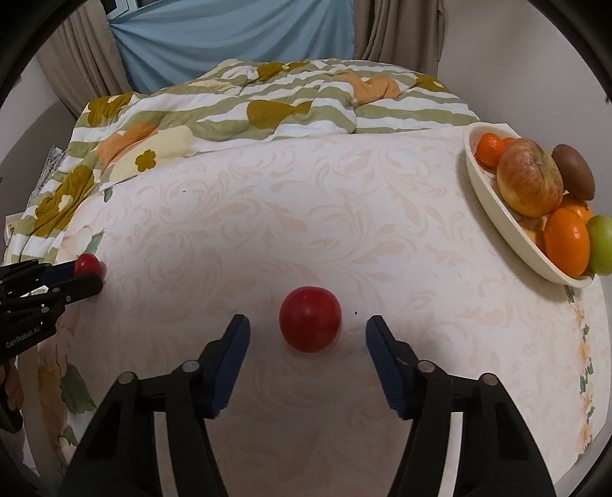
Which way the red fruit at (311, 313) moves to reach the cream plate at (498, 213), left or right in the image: right.
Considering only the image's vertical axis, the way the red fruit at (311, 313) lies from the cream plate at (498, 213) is down.
